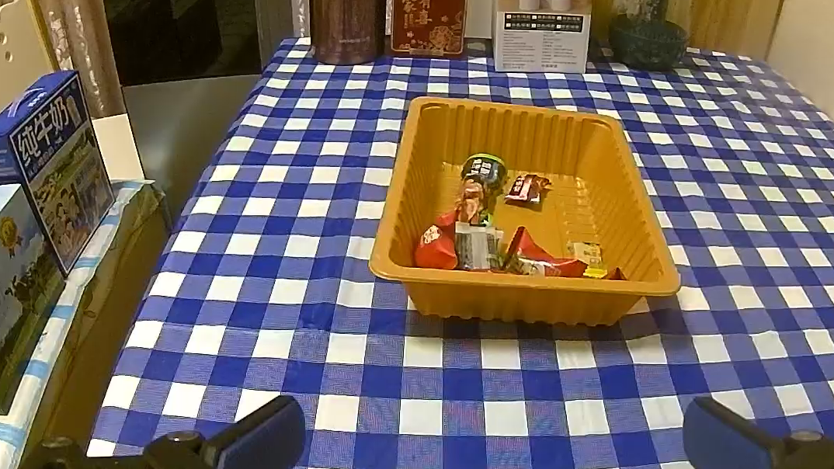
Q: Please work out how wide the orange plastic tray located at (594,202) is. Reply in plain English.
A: Best guess: 21.5 cm.
